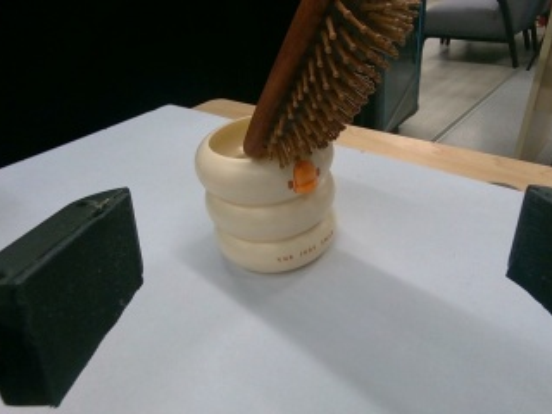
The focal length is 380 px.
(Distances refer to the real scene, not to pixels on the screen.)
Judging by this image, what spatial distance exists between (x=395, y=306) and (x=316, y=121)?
0.14m

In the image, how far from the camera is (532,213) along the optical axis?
3.19 inches

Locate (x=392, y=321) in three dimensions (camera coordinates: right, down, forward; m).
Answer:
(0.077, 0.076, 0.244)

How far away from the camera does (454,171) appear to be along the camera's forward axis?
419 millimetres

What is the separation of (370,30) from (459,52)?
12.319 ft

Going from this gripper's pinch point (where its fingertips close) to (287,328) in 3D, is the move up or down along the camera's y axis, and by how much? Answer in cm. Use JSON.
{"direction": "down", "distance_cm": 7.5}

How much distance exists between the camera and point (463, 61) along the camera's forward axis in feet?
10.02

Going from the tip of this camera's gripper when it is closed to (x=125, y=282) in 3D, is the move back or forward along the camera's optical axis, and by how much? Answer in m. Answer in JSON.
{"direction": "back", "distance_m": 0.027}

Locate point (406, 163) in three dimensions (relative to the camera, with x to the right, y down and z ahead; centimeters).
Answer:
(14.6, -4.9, 41.1)

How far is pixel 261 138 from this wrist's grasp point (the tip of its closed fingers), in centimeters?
12.4

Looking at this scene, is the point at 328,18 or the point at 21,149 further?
the point at 21,149

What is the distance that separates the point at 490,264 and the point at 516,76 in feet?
9.70

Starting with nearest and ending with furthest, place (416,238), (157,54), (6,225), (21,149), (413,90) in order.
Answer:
1. (416,238)
2. (6,225)
3. (21,149)
4. (157,54)
5. (413,90)

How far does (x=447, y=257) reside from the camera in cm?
28.4

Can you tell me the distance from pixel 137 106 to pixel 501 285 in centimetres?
131.0

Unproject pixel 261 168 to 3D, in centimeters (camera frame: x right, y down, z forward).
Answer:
(-0.9, -2.5, 24.2)

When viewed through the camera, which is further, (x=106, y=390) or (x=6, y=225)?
(x=6, y=225)

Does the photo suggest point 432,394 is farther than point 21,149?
No

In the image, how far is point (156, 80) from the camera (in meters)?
1.33

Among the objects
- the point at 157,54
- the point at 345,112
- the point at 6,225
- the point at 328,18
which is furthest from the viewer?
the point at 157,54

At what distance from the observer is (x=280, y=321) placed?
0.26 m

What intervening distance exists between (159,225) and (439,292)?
0.26 m

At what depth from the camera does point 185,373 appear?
0.768 feet

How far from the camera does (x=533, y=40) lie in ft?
9.96

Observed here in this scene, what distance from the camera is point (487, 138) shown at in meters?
1.89

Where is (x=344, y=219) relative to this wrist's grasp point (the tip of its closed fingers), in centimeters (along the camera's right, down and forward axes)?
(4.8, 0.5, 23.0)

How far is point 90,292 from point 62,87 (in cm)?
128.9
